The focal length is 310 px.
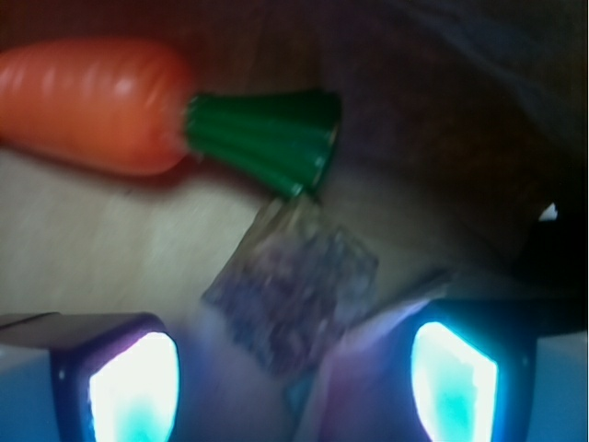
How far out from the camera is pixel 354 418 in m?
0.071

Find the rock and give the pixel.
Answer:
(296,286)

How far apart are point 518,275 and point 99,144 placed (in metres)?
0.108

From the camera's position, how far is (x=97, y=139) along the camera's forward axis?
62 mm

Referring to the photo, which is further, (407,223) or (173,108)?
(407,223)

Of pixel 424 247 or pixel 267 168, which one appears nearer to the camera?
pixel 267 168

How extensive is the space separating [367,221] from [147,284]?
0.059 m

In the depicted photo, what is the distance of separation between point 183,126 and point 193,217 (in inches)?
1.00

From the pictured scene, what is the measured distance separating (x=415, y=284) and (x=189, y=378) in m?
0.062

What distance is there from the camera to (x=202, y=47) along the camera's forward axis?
2.92 inches

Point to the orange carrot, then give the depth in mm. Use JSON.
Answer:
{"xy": [92, 104], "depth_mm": 59}

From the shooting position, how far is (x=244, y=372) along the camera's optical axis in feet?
0.236

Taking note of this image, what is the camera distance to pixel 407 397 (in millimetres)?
73

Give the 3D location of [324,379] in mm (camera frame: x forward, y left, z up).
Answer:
(73, -11, -38)

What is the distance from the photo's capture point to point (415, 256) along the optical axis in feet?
0.264

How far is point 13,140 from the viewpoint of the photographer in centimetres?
7.0

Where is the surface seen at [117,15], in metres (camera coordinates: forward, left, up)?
(0.073, 0.042, 0.054)

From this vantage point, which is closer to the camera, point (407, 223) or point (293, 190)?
point (293, 190)

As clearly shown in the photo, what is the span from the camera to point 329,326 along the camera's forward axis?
0.056 meters
